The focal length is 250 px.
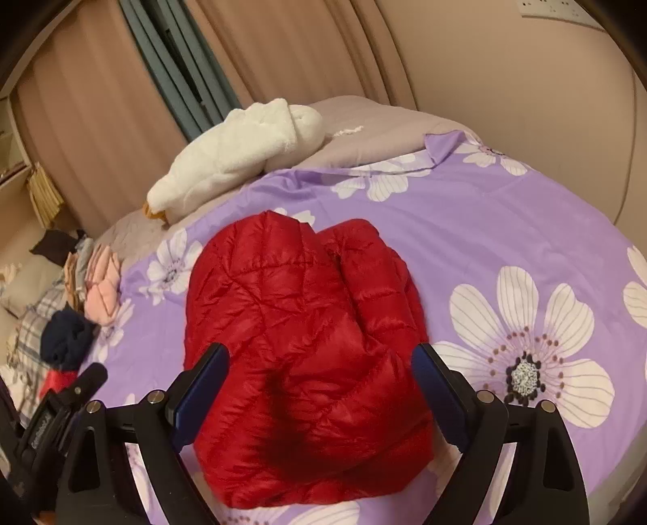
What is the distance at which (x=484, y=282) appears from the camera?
23.0cm

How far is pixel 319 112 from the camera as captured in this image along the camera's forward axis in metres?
0.840

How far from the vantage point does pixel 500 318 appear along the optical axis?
196mm

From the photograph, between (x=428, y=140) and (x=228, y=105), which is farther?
(x=228, y=105)

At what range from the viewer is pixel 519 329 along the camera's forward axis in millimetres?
179

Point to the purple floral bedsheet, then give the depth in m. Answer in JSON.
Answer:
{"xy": [506, 226], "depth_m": 0.264}

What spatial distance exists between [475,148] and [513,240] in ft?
1.009

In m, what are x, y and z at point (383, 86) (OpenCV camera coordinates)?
(0.327, -1.025, 1.035)

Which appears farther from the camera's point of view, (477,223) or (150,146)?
(150,146)

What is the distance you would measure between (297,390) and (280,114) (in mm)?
591

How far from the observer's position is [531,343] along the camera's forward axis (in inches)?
6.43

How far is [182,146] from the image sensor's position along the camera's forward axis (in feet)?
3.335

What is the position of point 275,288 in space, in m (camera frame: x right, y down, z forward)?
(-0.034, 0.008, 0.175)

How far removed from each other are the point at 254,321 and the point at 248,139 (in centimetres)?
51.0

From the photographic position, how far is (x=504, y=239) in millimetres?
252

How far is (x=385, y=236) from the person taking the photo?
343 millimetres

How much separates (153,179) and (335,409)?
147.1 centimetres
